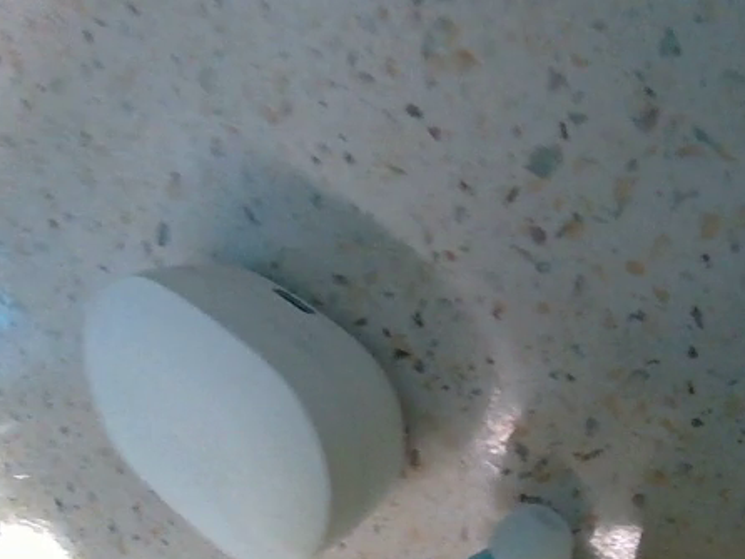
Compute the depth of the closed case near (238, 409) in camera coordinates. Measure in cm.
9.8
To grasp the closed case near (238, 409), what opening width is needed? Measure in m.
0.055
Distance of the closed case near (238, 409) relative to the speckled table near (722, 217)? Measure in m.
0.072
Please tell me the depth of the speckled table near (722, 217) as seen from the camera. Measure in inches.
3.1
